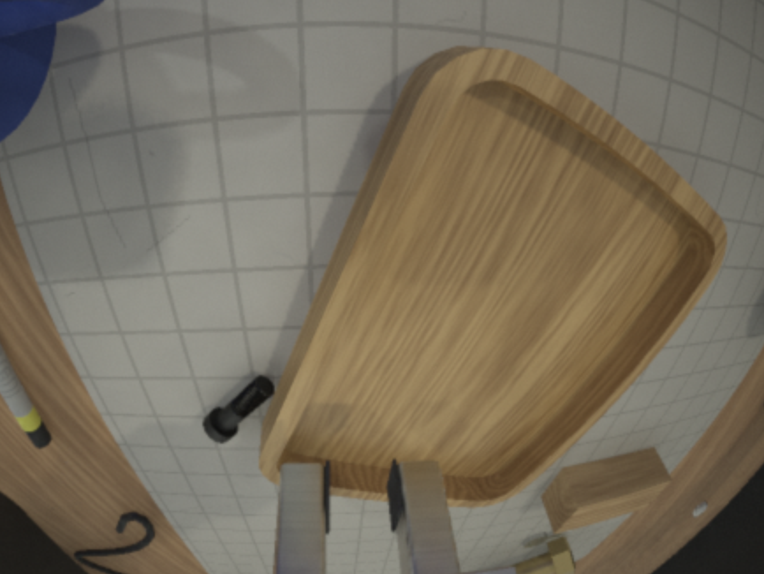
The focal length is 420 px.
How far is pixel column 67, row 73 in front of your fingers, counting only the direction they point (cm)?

about 3.6 centimeters

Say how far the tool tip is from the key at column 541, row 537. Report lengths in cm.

about 23.8 centimeters

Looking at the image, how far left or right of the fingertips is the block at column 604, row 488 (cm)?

right: 14.1 centimeters

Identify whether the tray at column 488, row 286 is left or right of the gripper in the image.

right

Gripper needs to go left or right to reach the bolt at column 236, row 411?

left

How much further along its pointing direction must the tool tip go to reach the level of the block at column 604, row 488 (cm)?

about 2.8 centimeters

